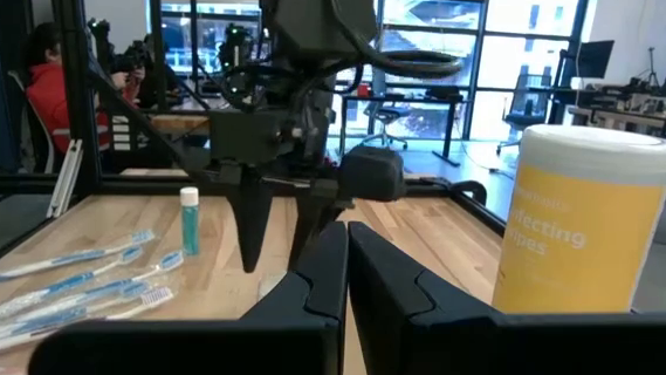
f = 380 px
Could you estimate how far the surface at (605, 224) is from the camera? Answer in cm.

28.8cm

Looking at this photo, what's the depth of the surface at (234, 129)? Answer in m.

0.251m

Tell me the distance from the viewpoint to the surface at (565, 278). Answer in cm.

31.1cm

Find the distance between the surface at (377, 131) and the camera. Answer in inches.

184.5in

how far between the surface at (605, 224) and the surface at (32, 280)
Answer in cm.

57.2cm

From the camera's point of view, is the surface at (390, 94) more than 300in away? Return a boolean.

false

